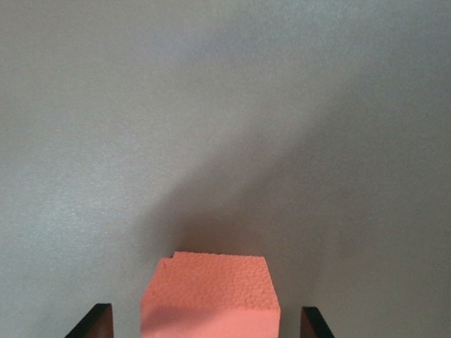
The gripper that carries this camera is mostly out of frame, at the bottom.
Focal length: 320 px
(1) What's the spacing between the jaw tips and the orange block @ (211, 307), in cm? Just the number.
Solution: 3.7
